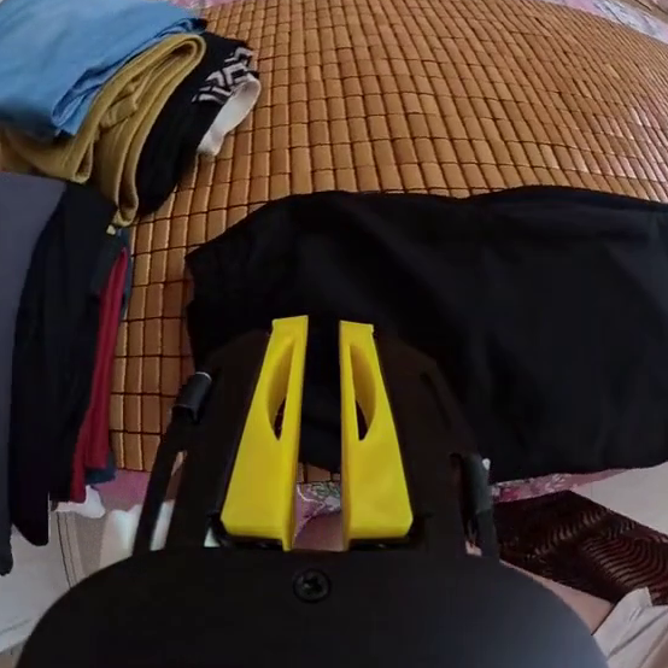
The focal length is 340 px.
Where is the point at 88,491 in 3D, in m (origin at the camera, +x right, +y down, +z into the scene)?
(-0.300, 0.198, 0.328)

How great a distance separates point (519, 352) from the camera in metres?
0.267

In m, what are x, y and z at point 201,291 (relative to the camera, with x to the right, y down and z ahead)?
(-0.120, -0.038, 0.293)

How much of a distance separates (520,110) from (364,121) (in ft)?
0.752

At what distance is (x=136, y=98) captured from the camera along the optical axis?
253mm

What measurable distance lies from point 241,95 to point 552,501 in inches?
36.63

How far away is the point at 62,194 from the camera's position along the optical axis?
225 mm

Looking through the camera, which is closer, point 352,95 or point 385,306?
point 385,306

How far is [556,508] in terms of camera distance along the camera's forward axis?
57.2 centimetres

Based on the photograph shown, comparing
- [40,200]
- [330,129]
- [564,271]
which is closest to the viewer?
[40,200]

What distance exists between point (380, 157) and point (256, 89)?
0.187 meters

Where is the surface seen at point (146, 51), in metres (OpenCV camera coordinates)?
(-0.188, -0.283, 0.235)

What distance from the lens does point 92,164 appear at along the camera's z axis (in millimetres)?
281

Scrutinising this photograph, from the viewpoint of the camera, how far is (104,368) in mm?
292

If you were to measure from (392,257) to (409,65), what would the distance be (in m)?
0.344

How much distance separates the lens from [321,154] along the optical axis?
1.204 feet

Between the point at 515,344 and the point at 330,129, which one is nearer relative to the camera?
the point at 515,344

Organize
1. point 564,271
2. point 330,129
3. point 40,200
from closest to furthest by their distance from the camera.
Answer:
point 40,200
point 564,271
point 330,129

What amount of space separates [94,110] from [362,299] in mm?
313

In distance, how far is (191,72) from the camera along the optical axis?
285 mm

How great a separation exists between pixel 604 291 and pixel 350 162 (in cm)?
31.4

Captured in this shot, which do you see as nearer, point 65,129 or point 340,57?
point 65,129

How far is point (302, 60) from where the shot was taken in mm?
407
